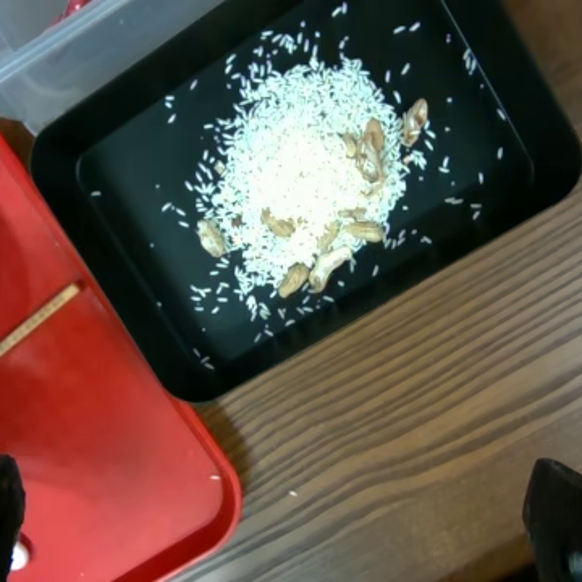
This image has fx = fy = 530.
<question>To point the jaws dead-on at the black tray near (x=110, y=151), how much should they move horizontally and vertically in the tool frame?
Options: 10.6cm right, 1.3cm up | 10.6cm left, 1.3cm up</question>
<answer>10.6cm left, 1.3cm up</answer>
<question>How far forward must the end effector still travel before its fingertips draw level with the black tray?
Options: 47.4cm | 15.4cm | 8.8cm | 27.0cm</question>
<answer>27.0cm</answer>
